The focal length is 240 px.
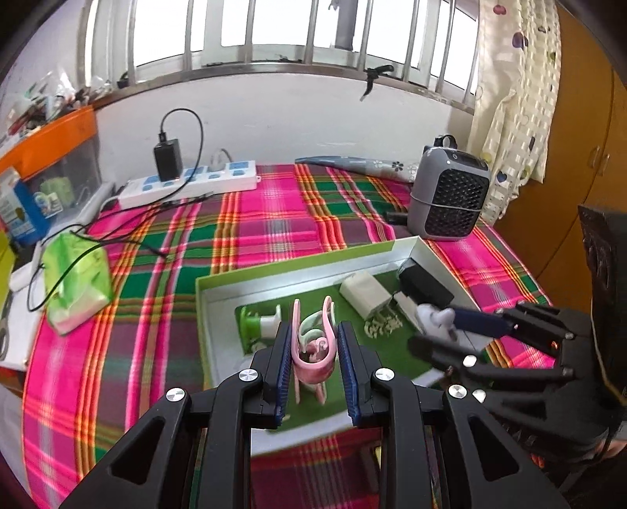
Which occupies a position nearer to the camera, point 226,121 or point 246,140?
point 226,121

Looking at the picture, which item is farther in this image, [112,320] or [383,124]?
[383,124]

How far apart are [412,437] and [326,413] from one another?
0.124 metres

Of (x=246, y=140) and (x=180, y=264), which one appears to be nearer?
(x=180, y=264)

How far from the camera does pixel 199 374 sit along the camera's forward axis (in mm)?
164

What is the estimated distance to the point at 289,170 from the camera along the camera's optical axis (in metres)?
0.438

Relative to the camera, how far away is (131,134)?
0.380 meters

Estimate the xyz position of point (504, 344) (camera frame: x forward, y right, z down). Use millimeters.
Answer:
(199, 218, 89)

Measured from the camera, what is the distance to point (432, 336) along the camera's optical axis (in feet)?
0.441

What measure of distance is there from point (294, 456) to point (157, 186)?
16.18 inches

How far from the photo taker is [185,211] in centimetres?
32.1

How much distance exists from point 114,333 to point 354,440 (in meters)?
0.237

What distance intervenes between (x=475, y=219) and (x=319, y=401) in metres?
0.311

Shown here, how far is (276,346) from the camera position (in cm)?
9.5

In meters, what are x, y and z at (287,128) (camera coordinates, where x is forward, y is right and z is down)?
(0.510, -0.059, -0.330)

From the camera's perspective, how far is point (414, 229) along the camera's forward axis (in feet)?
1.001

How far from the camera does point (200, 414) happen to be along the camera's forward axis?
0.199 ft

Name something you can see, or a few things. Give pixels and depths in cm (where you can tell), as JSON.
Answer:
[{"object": "wooden cupboard", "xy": [579, 156]}, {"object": "shallow green box tray", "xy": [297, 276], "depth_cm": 23.0}]
